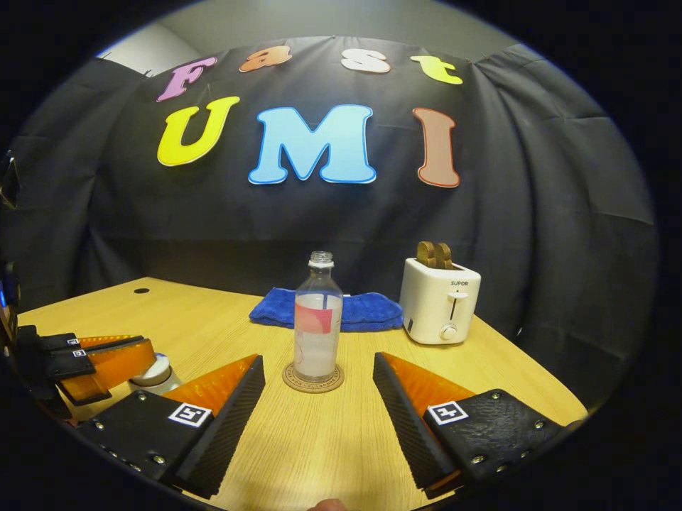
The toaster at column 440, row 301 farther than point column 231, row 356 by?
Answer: 5.6 cm
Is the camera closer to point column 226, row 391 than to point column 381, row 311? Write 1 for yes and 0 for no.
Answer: 1
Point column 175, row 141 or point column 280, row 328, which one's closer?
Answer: point column 280, row 328
